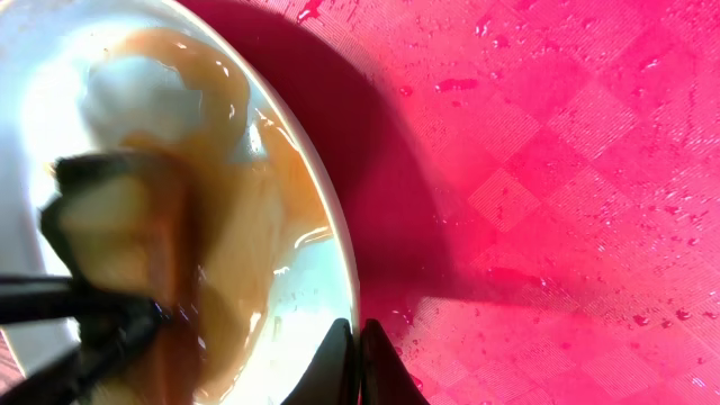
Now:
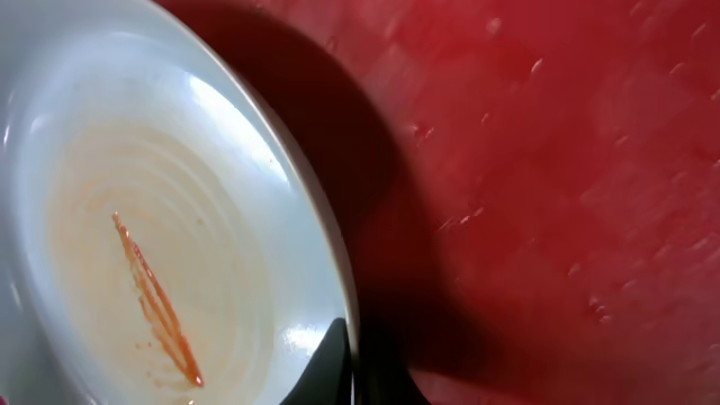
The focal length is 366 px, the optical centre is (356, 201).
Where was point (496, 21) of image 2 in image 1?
out of view
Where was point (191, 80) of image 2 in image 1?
out of view
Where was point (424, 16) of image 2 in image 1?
out of view
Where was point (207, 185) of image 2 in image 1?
out of view
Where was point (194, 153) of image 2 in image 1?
out of view
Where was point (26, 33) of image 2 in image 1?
out of view
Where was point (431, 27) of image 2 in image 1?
out of view
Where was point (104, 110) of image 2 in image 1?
out of view
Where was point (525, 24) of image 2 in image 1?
out of view
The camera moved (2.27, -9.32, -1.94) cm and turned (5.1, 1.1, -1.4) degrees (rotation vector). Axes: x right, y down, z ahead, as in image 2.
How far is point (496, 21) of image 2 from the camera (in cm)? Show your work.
In image 1: out of view, so can't triangulate
Depth by eye ~ 7.4 cm
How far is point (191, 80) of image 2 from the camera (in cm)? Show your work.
In image 1: out of view, so can't triangulate
Depth by eye ~ 9.8 cm
